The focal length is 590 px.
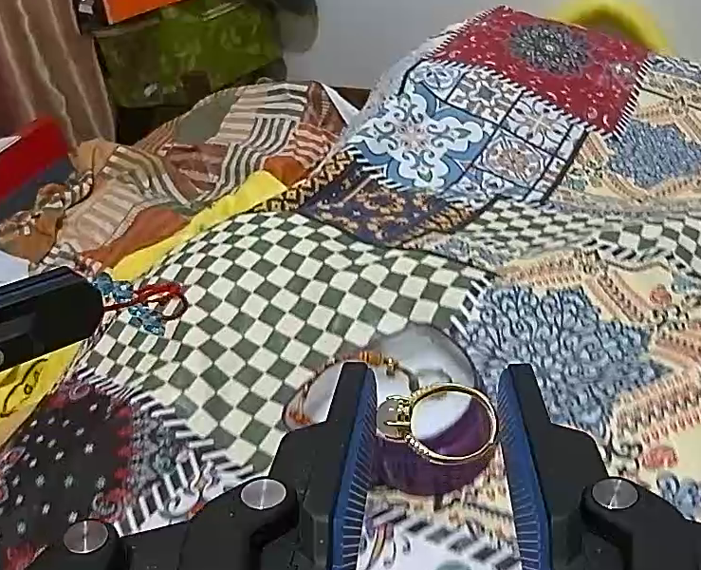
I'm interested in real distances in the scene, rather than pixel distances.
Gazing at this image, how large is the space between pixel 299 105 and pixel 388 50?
0.678 m

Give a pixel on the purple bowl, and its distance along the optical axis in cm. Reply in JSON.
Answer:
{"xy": [437, 476], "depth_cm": 24.2}

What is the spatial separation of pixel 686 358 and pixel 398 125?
1.291 feet

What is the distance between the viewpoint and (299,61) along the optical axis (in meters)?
1.842

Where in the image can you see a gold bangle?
[459,395]

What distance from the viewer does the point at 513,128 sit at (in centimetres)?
58.7

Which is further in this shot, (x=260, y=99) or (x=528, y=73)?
(x=260, y=99)

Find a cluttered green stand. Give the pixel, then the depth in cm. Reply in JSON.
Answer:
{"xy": [182, 39], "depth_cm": 147.3}

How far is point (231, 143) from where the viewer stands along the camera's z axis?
1.070m

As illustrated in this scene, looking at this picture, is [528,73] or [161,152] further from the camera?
[161,152]

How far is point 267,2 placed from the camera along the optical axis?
164.2 cm

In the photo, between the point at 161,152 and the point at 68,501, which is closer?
the point at 68,501

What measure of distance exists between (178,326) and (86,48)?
65.48 inches

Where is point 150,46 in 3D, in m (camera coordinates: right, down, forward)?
(-0.586, -0.658, 1.503)

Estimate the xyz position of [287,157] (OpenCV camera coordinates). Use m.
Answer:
(-0.115, -0.227, 1.036)

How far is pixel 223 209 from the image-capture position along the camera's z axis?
0.675m

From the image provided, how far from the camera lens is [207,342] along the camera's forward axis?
367mm

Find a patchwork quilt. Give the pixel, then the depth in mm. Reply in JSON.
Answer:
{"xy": [685, 276], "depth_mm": 343}

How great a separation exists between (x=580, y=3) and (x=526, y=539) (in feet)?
4.803

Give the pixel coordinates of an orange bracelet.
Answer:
(307, 395)

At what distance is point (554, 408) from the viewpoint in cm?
28.2

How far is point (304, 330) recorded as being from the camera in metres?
0.374
